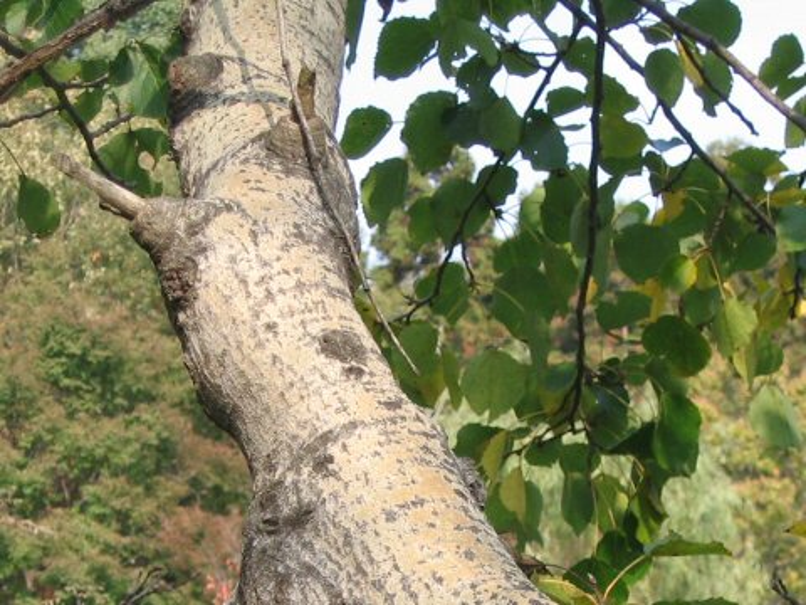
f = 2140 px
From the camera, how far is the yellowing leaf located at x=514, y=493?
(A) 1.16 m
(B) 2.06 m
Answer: B
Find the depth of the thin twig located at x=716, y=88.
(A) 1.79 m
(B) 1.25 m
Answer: A
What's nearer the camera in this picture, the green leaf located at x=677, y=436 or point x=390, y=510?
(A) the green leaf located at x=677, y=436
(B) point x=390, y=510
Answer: B
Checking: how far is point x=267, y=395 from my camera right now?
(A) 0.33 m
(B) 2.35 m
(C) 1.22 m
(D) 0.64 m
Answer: C
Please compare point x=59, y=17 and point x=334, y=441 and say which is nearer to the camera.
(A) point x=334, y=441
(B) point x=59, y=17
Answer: A
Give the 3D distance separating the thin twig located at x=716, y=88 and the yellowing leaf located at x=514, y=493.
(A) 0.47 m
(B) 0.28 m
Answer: A
